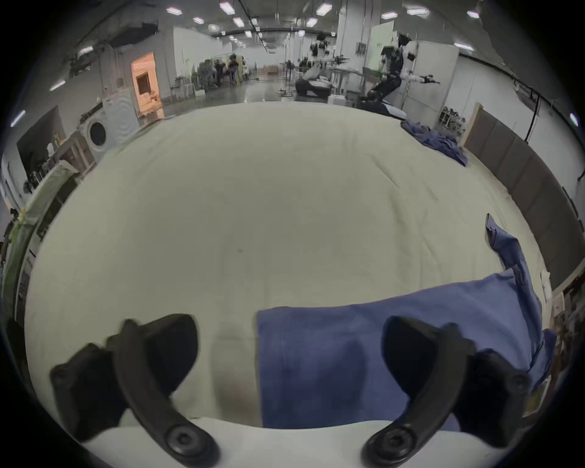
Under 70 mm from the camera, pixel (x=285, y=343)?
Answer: no
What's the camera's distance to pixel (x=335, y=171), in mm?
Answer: The camera is 240 mm from pixel (x=335, y=171).
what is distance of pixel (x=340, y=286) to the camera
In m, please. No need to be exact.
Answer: About 0.14 m.
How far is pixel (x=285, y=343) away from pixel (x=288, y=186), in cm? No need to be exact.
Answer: They're about 17 cm apart.
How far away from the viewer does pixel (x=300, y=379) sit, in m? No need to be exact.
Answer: About 0.09 m from the camera.
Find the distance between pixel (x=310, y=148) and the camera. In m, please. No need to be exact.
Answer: It's roughly 0.28 m from the lens.
